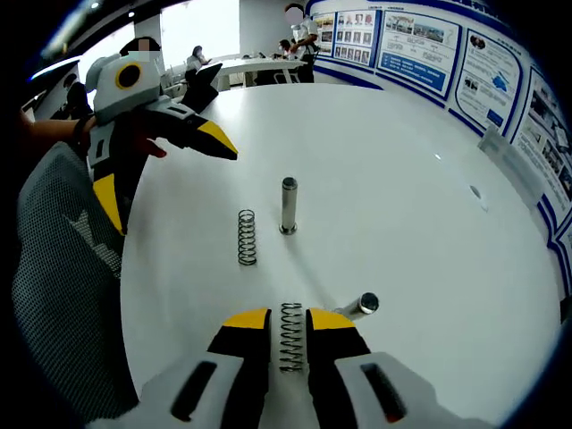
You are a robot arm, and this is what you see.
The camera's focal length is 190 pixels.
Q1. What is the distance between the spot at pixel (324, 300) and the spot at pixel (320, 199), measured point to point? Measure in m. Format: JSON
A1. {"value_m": 0.109}

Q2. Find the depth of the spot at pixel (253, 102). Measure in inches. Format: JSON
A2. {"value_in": 16.6}

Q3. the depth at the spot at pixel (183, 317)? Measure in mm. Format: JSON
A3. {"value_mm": 122}

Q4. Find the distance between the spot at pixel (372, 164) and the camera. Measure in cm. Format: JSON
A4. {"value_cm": 25.4}

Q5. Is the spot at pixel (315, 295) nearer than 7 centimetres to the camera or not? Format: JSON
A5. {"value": false}

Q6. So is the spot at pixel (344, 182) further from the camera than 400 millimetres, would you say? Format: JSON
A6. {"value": false}

